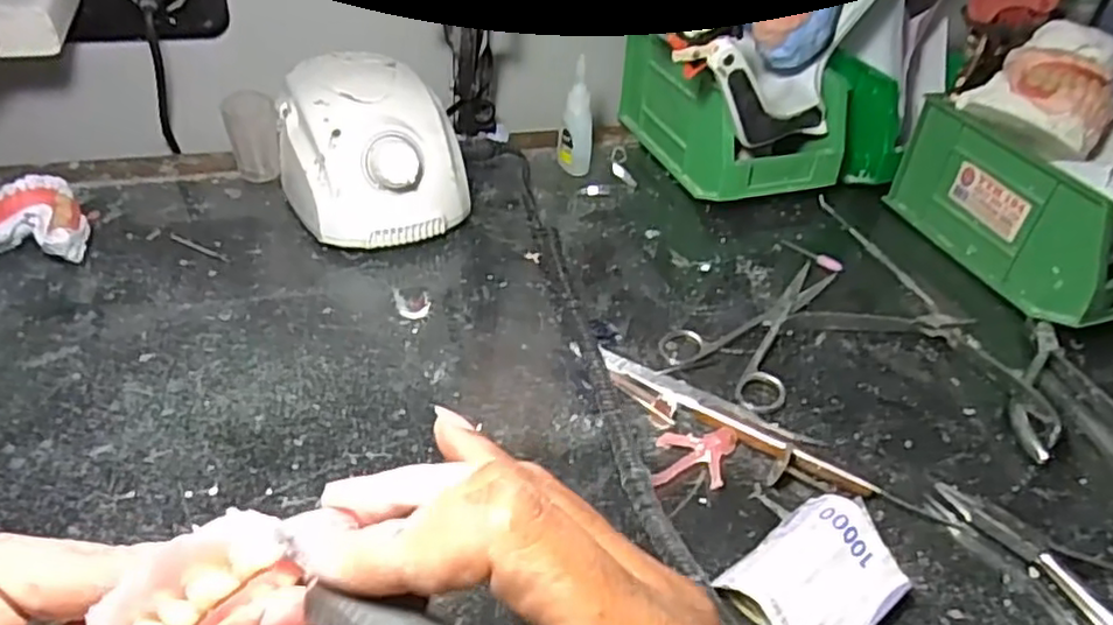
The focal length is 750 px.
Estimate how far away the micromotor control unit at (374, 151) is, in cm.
49.1
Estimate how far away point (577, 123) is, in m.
0.537
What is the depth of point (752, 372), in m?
0.435
